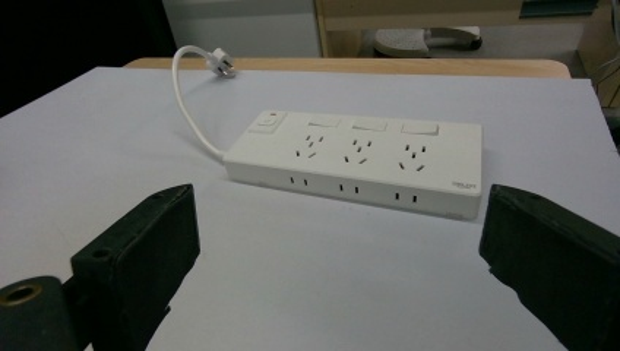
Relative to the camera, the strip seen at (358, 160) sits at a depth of 0.256 m.
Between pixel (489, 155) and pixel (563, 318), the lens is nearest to pixel (563, 318).
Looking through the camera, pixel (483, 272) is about 0.194 m away.
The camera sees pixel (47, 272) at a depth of 0.252 m.
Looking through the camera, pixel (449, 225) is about 0.224 m away.
